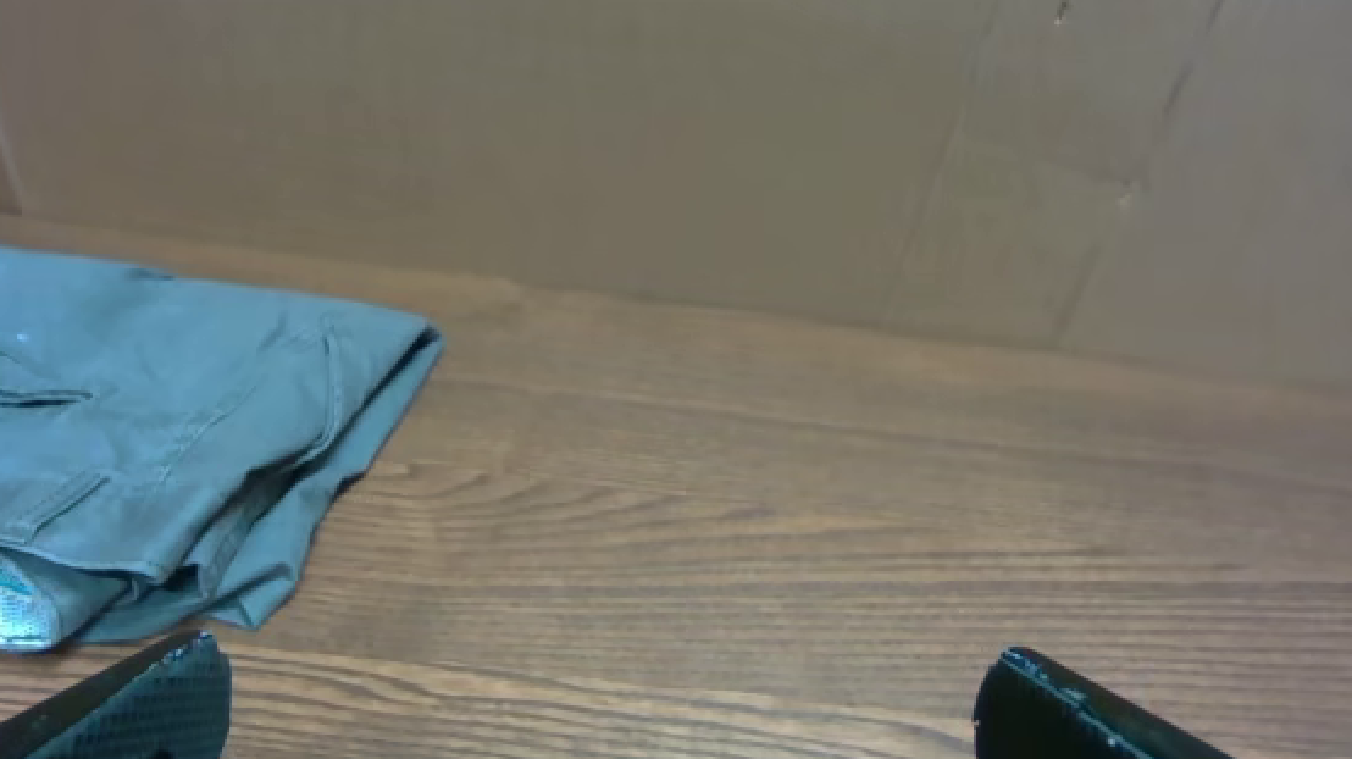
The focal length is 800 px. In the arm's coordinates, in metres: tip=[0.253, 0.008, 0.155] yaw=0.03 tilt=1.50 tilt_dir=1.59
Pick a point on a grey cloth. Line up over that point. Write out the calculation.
Grey cloth: pixel (106, 420)
Where the gripper would land: below the image
Error right in the image ≈ -0.197 m
Error up in the image ≈ 0.218 m
Image right, in the arm's axes = (cos(yaw), sin(yaw)) = (cos(0.03), sin(0.03)) = (1.000, 0.030)
Image up, in the arm's axes = (-sin(yaw), cos(yaw)) = (-0.030, 1.000)
Move = error right · image right + error up · image up = -0.197 · (1.000, 0.030) + 0.218 · (-0.030, 1.000) = (-0.204, 0.212) m
New position = tip + move = (0.253, 0.008) + (-0.204, 0.212) = (0.049, 0.220) m
Length of the move = √((-0.204)² + 0.212²) = 0.294 m
Already lined up (within 0.02 m)? 0.294 ≥ 0.02, so no
